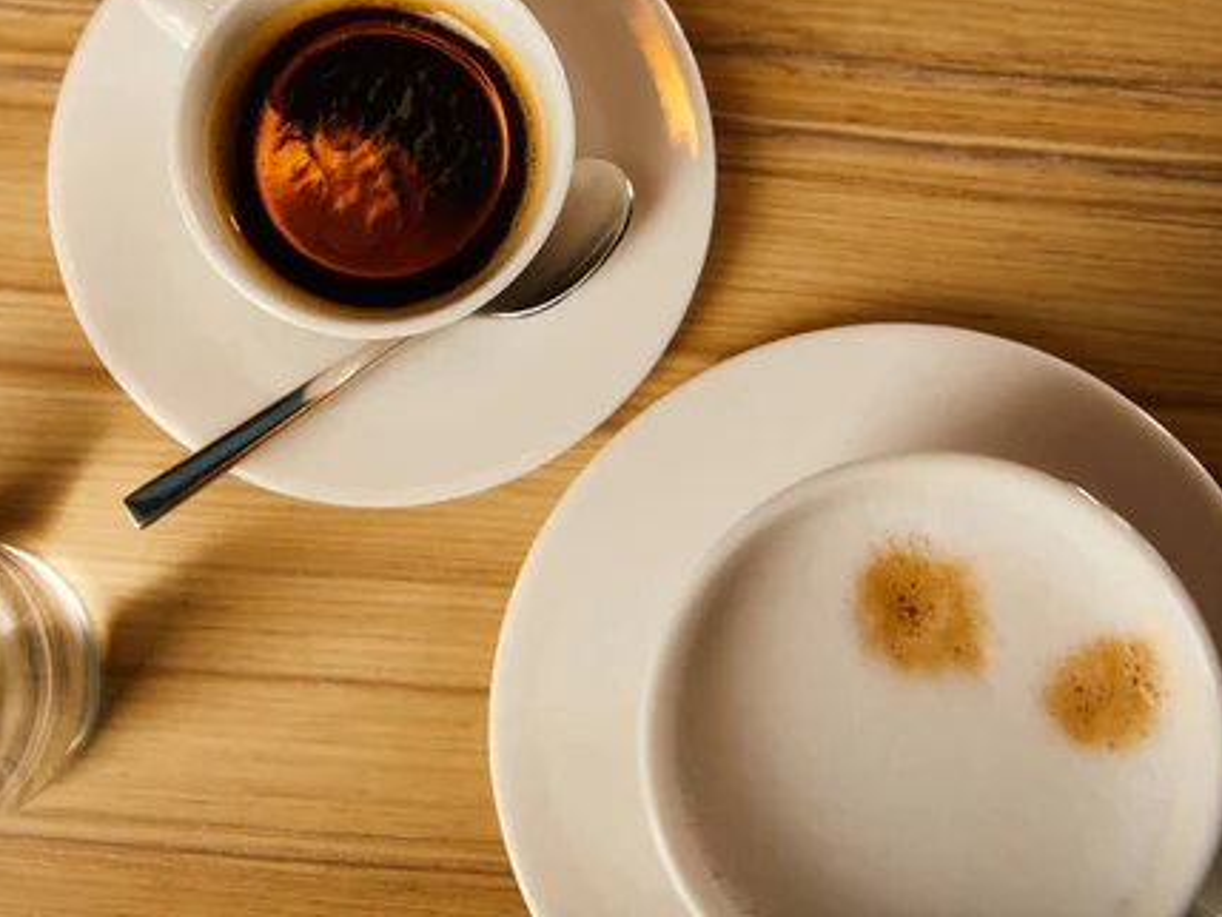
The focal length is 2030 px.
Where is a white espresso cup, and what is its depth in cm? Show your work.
Position in the image: (280, 12)
Opposite edges: (143, 7), (571, 166)
Span in the image = √((571 − 143)² + (166 − 7)²) = 457 px
Real span ≈ 7.7 cm
Distance from the camera = focal length × real span / span in the image = 2030 × 7.7 / 457 = 34.2 cm
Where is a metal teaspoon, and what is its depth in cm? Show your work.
Position in the image: (519, 300)
Opposite edges: (126, 511), (633, 197)
Span in the image = √((633 − 126)² + (511 − 197)²) = 596 px
Real span ≈ 10.3 cm
Distance from the camera = focal length × real span / span in the image = 2030 × 10.3 / 596 = 35.1 cm
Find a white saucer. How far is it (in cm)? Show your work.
Position in the image: (471, 363)
Opposite edges: (95, 340), (687, 44)
Span in the image = √((687 − 95)² + (340 − 44)²) = 662 px
Real span ≈ 11.5 cm
Distance from the camera = focal length × real span / span in the image = 2030 × 11.5 / 662 = 35.3 cm
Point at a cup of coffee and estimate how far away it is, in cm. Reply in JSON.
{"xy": [366, 135], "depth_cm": 36.4}
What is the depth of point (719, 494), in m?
0.352
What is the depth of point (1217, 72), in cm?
37.6
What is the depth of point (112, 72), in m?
0.355
